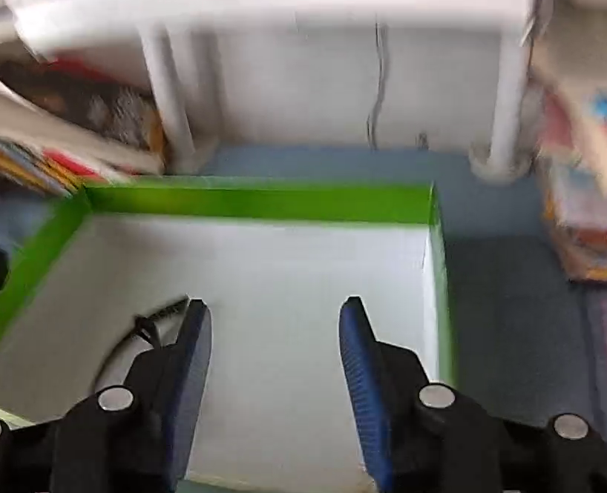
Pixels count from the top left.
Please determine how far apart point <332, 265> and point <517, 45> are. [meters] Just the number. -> 0.24
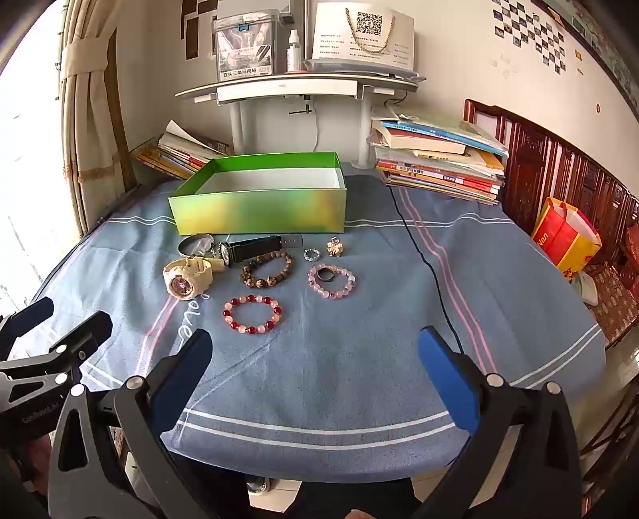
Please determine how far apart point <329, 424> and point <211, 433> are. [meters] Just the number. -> 0.10
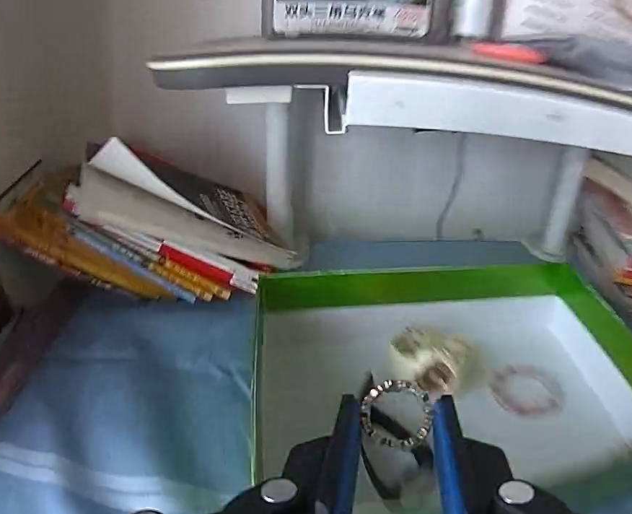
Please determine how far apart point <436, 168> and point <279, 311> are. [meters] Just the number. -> 0.30
